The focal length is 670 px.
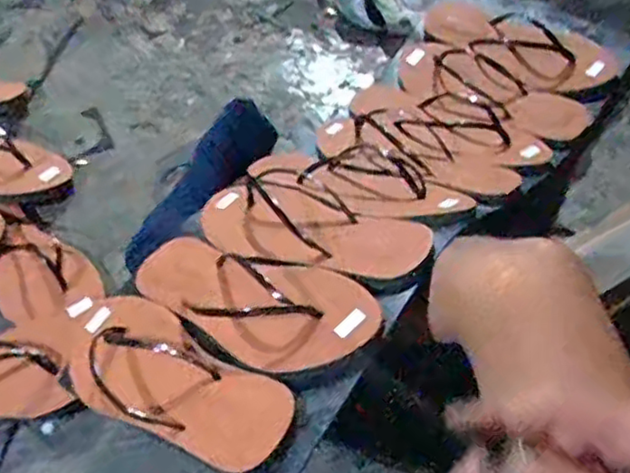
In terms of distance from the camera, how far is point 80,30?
98.0cm

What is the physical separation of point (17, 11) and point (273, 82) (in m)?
0.417

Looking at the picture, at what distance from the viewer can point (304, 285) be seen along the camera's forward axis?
0.544 m

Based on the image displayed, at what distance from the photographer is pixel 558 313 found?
1.648ft

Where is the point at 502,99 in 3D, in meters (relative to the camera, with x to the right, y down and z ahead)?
(0.220, -0.160, 0.784)

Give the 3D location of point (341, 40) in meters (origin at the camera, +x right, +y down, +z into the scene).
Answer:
(0.037, -0.274, 0.940)

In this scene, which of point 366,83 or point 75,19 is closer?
point 366,83

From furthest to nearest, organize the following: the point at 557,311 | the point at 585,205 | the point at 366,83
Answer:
the point at 366,83
the point at 585,205
the point at 557,311

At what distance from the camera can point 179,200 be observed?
0.744m

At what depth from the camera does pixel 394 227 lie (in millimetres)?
582

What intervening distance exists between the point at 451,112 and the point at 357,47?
21.0cm

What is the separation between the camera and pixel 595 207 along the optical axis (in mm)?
731

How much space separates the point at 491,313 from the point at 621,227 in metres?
0.256

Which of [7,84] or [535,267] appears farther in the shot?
[7,84]

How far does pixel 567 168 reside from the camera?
761 mm

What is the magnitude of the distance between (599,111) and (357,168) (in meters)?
0.313

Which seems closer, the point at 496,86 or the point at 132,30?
the point at 496,86

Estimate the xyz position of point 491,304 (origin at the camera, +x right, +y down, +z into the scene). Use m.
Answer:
(0.137, 0.052, 0.521)

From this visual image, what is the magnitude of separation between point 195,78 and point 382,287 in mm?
512

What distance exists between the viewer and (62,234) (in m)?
0.770

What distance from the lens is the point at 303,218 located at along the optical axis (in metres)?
0.609

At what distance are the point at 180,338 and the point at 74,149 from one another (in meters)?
0.407

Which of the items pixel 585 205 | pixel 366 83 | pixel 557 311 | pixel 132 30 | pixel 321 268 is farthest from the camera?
pixel 132 30
